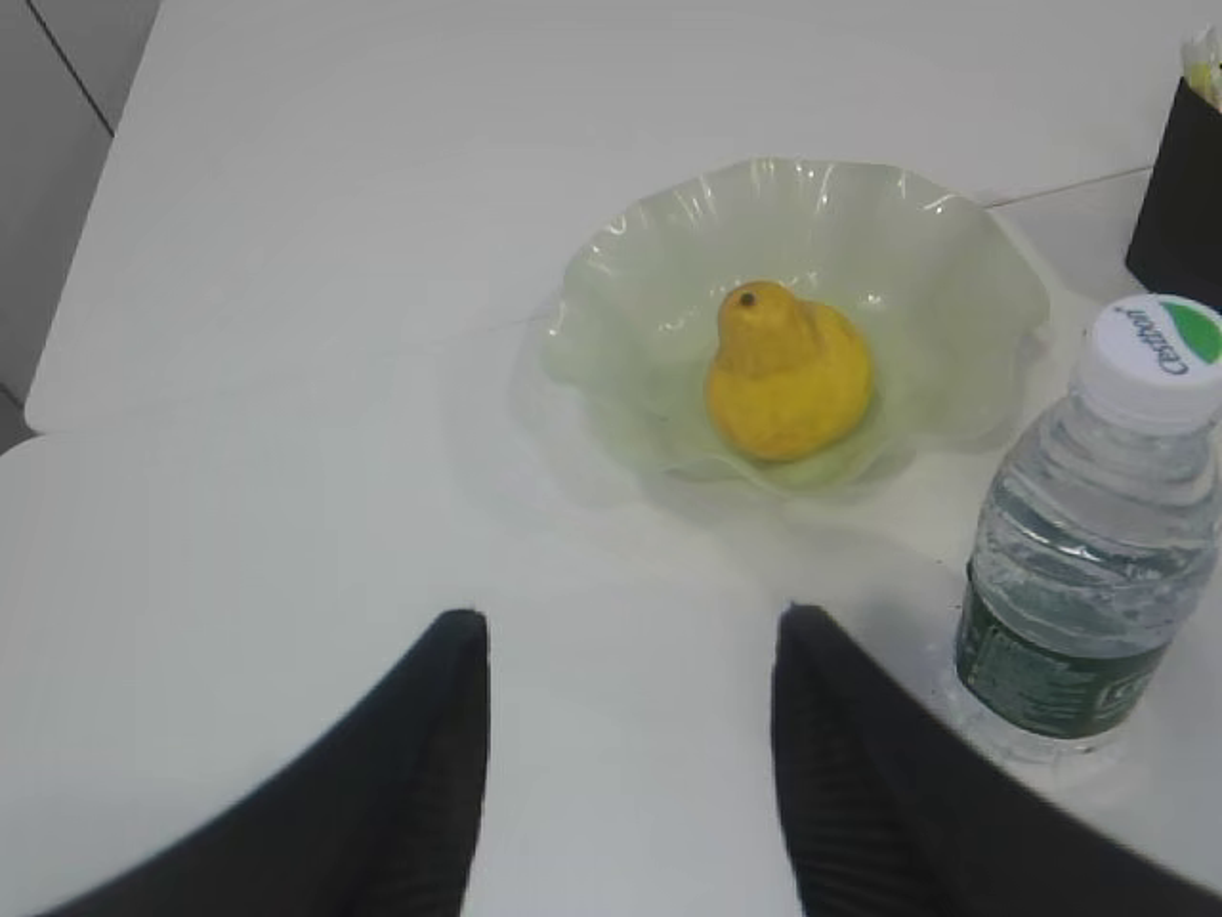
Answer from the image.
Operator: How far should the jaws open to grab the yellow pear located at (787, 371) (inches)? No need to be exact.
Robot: 3 in
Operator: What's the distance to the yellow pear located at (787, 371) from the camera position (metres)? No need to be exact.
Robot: 0.39 m
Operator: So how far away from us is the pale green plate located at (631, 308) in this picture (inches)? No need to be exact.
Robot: 19 in
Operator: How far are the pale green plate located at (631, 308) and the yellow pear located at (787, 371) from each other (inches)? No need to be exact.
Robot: 5 in
